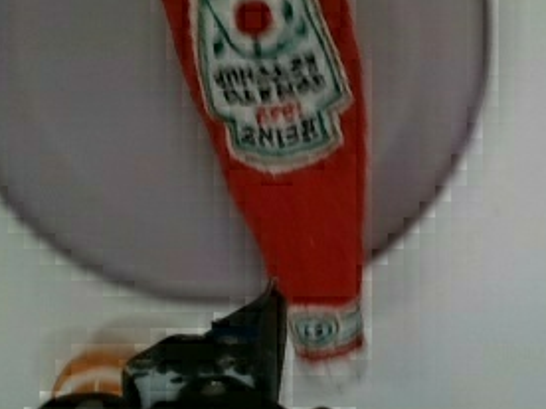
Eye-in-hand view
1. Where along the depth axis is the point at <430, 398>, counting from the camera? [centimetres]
Approx. 26.5 cm.
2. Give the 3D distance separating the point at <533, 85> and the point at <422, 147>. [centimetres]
Approx. 6.2 cm.
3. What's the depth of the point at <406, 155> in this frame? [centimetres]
Approx. 28.8 cm.
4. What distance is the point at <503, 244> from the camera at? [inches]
Approx. 10.8 in.
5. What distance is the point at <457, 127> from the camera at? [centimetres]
Approx. 28.9 cm.
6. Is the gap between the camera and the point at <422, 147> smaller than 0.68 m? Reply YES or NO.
YES.
